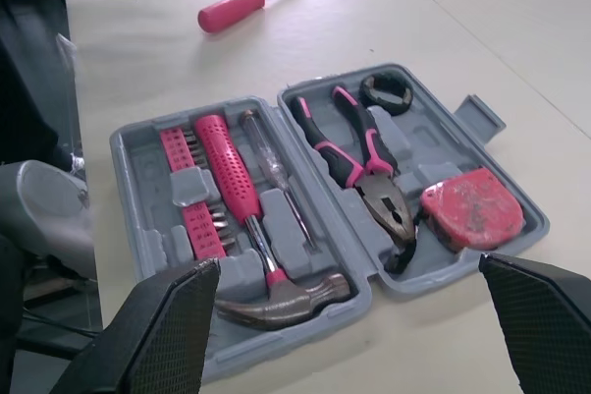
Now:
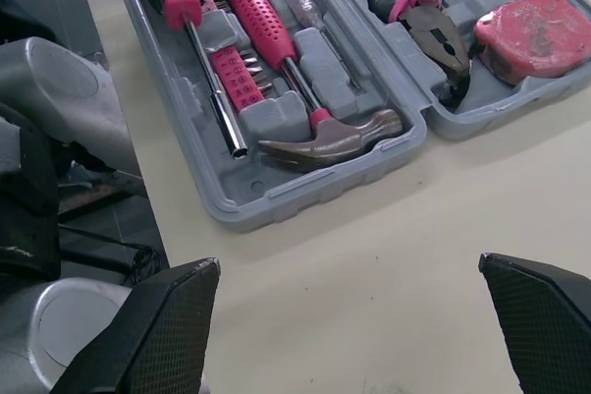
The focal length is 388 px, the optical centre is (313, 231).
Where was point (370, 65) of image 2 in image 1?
[325, 228]
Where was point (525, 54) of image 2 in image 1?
[462, 229]
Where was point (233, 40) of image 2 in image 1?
[204, 196]
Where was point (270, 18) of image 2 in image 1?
[240, 177]
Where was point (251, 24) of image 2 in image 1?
[223, 181]
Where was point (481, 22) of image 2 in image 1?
[426, 193]
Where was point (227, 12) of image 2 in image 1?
[203, 168]
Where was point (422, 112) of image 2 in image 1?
[369, 278]
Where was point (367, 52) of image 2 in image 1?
[323, 217]
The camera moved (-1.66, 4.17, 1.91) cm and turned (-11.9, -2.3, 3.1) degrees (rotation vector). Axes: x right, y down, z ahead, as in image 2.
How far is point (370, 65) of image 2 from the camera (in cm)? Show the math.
Same point in image 1: (325, 228)
Lens distortion: small
Corrected for the turn = (325, 228) rotated by (11.9, 2.3, -3.1) degrees = (339, 145)
Shift in y = 145 - 65 = 80 px
Pixels from centre = 145 - 231 = -86 px
Depth = (focal length * move down - pixels from centre * move ahead) / shift = (388 * 4.17 - (-86) * 1.91) / 80 = (1617.96 - (-164.26)) / 80 = 1782.22 / 80 = 22.3 cm
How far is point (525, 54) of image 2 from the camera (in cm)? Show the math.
Same point in image 1: (462, 229)
Lens distortion: small
Corrected for the turn = (462, 229) rotated by (11.9, 2.3, -3.1) degrees = (482, 137)
Shift in y = 137 - 54 = 83 px
Pixels from centre = 137 - 231 = -94 px
Depth = (focal length * move down - pixels from centre * move ahead) / shift = (388 * 4.17 - (-94) * 1.91) / 83 = (1617.96 - (-179.54)) / 83 = 1797.5 / 83 = 21.7 cm
